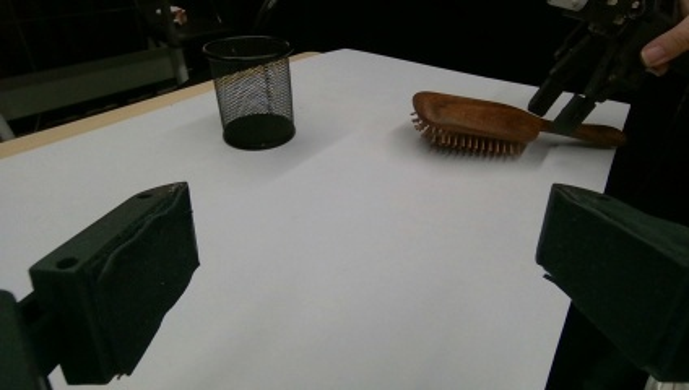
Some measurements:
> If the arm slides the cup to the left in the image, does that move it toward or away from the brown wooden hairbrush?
away from
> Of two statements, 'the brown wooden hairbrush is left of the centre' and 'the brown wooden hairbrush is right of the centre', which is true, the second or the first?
the second
